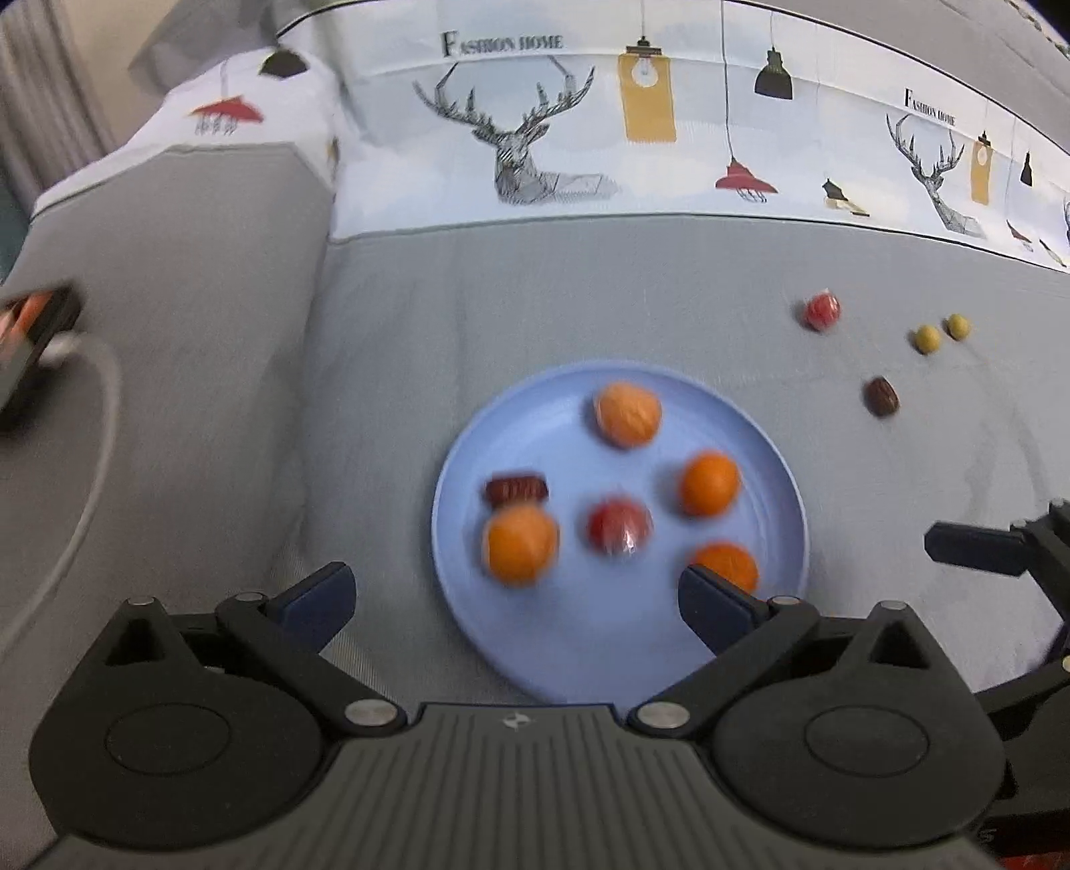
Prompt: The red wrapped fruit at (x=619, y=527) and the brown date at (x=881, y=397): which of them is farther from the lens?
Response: The brown date.

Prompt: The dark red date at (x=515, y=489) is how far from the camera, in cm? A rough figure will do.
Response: ~25 centimetres.

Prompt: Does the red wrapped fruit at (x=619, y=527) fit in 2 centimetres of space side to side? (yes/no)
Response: No.

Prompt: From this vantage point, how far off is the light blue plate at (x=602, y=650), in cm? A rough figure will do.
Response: ~22 centimetres.

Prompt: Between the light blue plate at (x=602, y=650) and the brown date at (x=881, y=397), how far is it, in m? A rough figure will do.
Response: ~0.27 metres.

